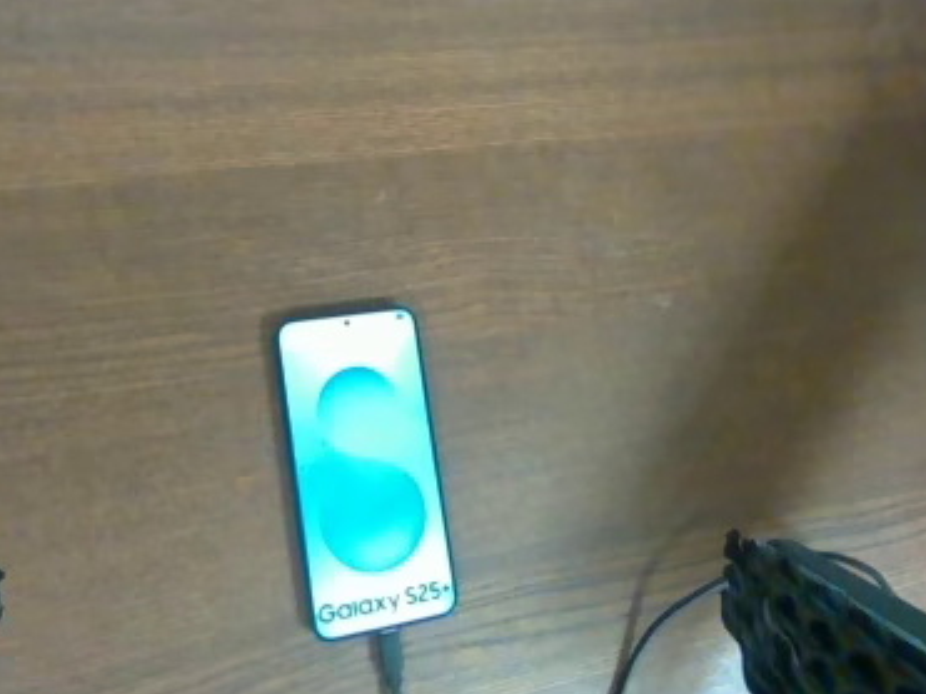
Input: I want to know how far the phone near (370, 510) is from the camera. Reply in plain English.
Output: Around 40.7 centimeters.
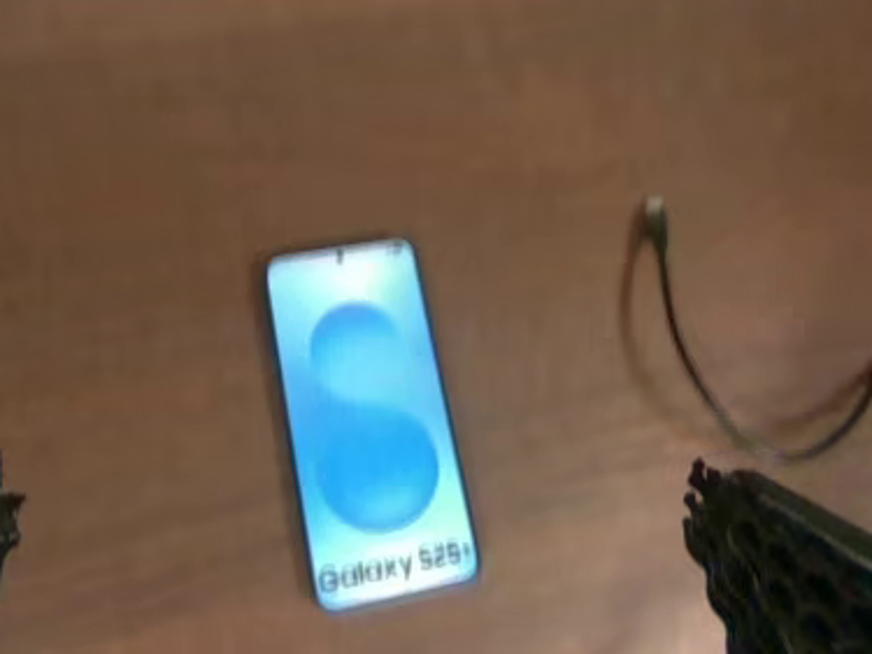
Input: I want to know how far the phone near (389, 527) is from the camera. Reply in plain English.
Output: Around 33.6 centimeters.
